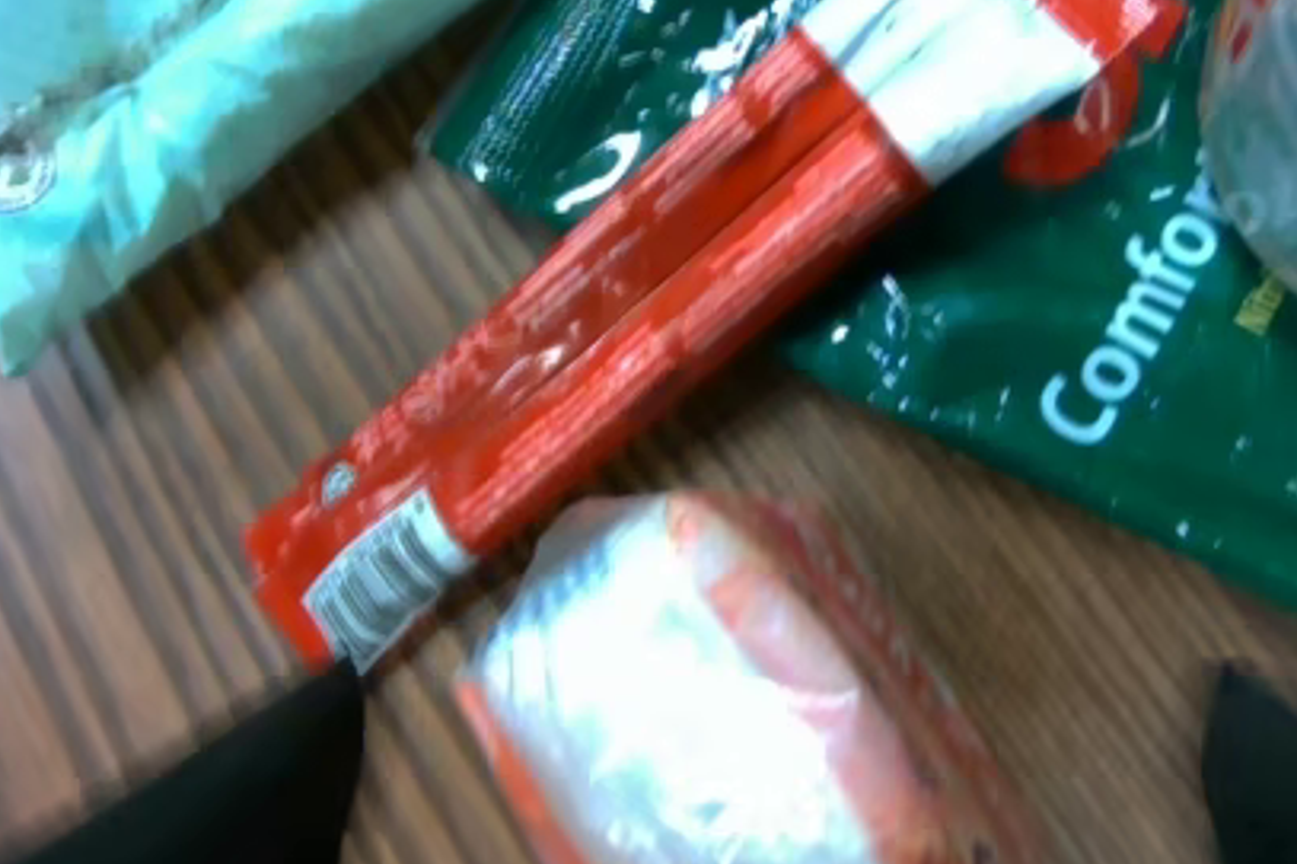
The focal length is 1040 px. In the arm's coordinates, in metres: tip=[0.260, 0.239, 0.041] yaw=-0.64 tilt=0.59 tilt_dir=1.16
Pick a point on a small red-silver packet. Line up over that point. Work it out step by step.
Small red-silver packet: pixel (734, 747)
Going straight down, the gripper lands at: (781, 709)
Gap right in the picture ~ -0.001 m
Gap up in the picture ~ 0.001 m
Picture right, in the arm's axes = (cos(yaw), sin(yaw)) = (cos(-0.64), sin(-0.64)) = (0.802, -0.597)
Picture up, in the arm's axes = (-sin(yaw), cos(yaw)) = (0.597, 0.802)
Move = gap right * picture right + gap up * picture up = -0.001 * (0.802, -0.597) + 0.001 * (0.597, 0.802) = (0.000, 0.001) m
New position = tip + move = (0.260, 0.239) + (0.000, 0.001) = (0.260, 0.240) m
Distance to move = sqrt(0.000**2 + 0.001**2) = 0.001 m
Lined up already (within 0.02 m)? 0.001 < 0.02, so yes
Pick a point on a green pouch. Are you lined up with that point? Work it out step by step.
Green pouch: pixel (1065, 326)
Going straight down, the gripper lands at: (781, 709)
Gap right in the picture ~ 0.030 m
Gap up in the picture ~ 0.041 m
Picture right, in the arm's axes = (cos(yaw), sin(yaw)) = (cos(-0.64), sin(-0.64)) = (0.802, -0.597)
Picture up, in the arm's axes = (-sin(yaw), cos(yaw)) = (0.597, 0.802)
Move = gap right * picture right + gap up * picture up = 0.030 * (0.802, -0.597) + 0.041 * (0.597, 0.802) = (0.049, 0.015) m
New position = tip + move = (0.260, 0.239) + (0.049, 0.015) = (0.309, 0.254) m
Distance to move = sqrt(0.049**2 + 0.015**2) = 0.051 m
Lined up (within 0.02 m)? 0.051 >= 0.02, so no
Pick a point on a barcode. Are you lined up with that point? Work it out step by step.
Barcode: pixel (380, 588)
Going straight down, the gripper lands at: (781, 709)
Gap right in the picture ~ -0.066 m
Gap up in the picture ~ 0.006 m
Picture right, in the arm's axes = (cos(yaw), sin(yaw)) = (cos(-0.64), sin(-0.64)) = (0.802, -0.597)
Picture up, in the arm's axes = (-sin(yaw), cos(yaw)) = (0.597, 0.802)
Move = gap right * picture right + gap up * picture up = -0.066 * (0.802, -0.597) + 0.006 * (0.597, 0.802) = (-0.049, 0.044) m
New position = tip + move = (0.260, 0.239) + (-0.049, 0.044) = (0.211, 0.283) m
Distance to move = sqrt((-0.049)**2 + 0.044**2) = 0.066 m
Lined up (within 0.02 m)? 0.066 >= 0.02, so no
